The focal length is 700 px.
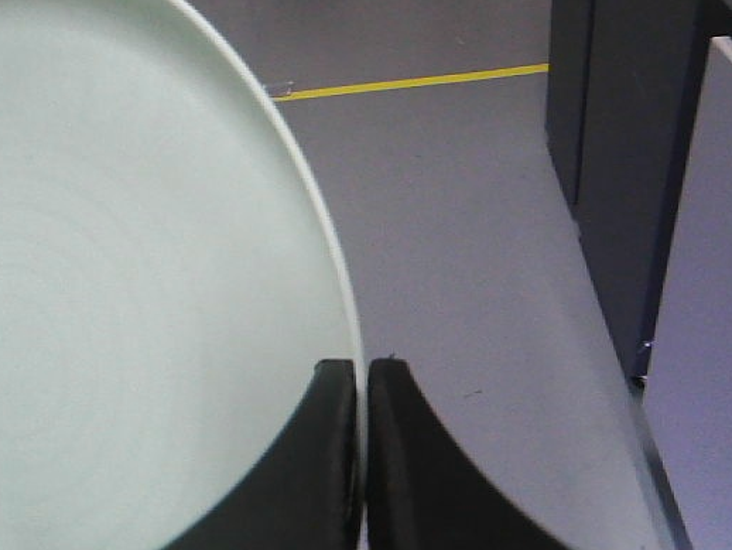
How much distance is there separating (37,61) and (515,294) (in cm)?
146.4

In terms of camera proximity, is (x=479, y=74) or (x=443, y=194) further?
(x=479, y=74)

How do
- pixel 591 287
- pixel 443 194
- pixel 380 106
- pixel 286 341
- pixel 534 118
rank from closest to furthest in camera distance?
pixel 286 341 → pixel 591 287 → pixel 443 194 → pixel 534 118 → pixel 380 106

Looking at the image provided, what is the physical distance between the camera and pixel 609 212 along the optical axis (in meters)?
1.325

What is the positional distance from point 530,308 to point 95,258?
56.28 inches

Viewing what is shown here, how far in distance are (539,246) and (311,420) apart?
1626mm

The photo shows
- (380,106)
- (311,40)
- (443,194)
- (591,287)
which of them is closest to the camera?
(591,287)

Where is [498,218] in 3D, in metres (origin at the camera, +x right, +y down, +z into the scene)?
(0.334, -0.144, 1.765)

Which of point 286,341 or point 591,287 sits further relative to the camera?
point 591,287

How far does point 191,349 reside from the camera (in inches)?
5.74

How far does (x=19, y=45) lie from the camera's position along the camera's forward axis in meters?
0.152

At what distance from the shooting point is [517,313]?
4.961ft

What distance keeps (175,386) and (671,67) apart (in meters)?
0.941

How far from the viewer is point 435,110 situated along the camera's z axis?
221.4 centimetres

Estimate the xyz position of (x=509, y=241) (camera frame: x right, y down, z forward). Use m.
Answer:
(0.347, -0.083, 1.690)

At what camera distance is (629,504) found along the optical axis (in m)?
1.164

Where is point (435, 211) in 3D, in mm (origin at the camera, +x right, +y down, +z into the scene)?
(183, -167, 1821)

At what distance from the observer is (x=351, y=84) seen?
2.439 meters

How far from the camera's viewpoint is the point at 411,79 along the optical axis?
2.396 m

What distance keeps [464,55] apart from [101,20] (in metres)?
2.486

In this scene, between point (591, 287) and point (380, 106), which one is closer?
point (591, 287)

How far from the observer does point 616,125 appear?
121.0cm

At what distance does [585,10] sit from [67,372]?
1407mm
